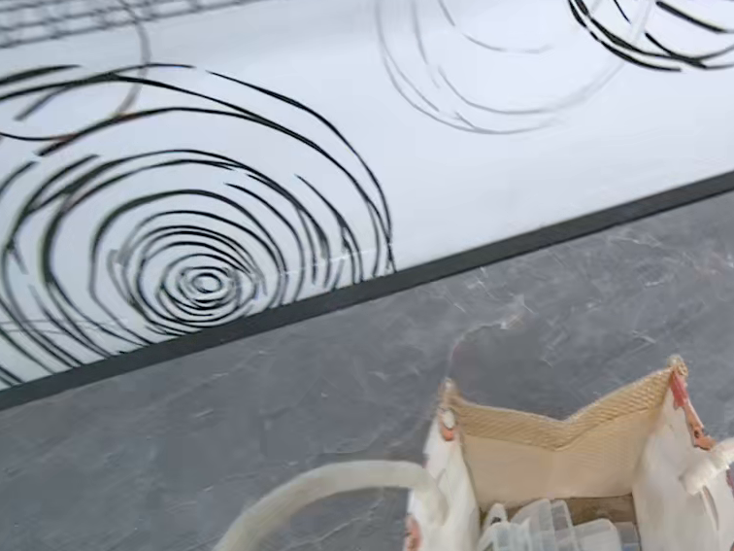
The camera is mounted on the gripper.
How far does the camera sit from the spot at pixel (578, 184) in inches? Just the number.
22.6

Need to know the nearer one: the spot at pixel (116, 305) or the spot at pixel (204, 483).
spot at pixel (204, 483)

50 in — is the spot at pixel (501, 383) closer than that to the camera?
Yes.

